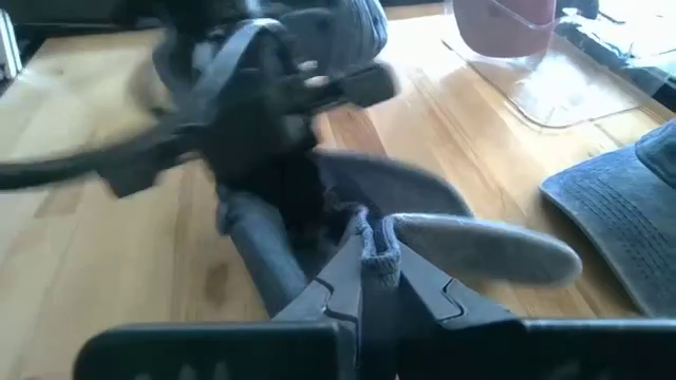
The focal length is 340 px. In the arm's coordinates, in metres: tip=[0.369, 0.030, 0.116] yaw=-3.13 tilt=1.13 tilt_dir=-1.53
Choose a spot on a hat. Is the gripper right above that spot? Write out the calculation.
Hat: at (614, 191)
Where the gripper would land: (373, 371)
Gap right in the image ≈ 0.168 m
Gap up in the image ≈ 0.099 m
Image right, in the arm's axes = (cos(yaw), sin(yaw)) = (cos(-3.13), sin(-3.13)) = (-1.000, -0.012)
Image up, in the arm's axes = (-sin(yaw), cos(yaw)) = (0.012, -1.000)
Move = gap right × image right + gap up × image up = 0.168 × (-1.000, -0.012) + 0.099 × (0.012, -1.000) = (-0.167, -0.101) m
Goal = tip + move = (0.369, 0.030) + (-0.167, -0.101) = (0.202, -0.071) m
Length of the move = √((-0.167)² + (-0.101)²) = 0.195 m
Lined up (within 0.02 m)? 0.195 ≥ 0.02, so no
